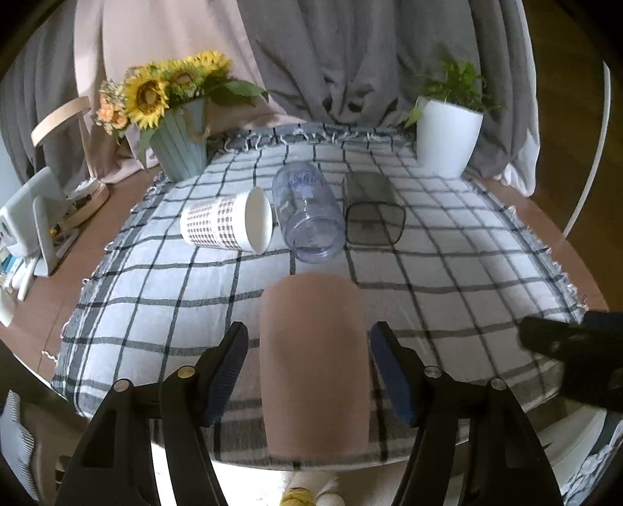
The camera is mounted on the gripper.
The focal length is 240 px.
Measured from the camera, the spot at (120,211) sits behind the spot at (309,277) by 0.241 m.
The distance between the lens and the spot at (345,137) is 0.518 m.
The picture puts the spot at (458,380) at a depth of 0.154 m.
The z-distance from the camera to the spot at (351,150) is 0.488 m.
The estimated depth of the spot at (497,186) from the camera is 0.418 m.
